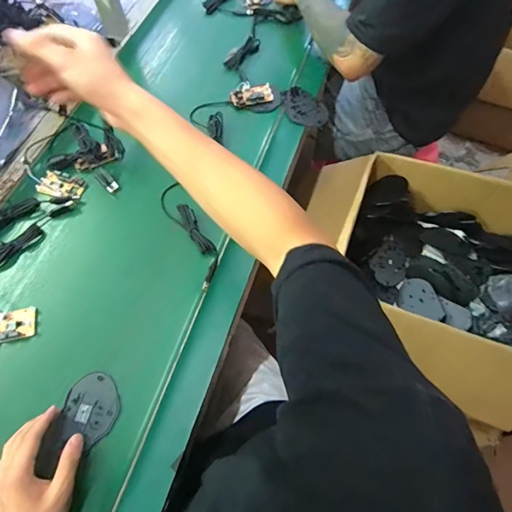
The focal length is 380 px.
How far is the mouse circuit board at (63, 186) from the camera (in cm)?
68.0
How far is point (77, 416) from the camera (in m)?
0.496
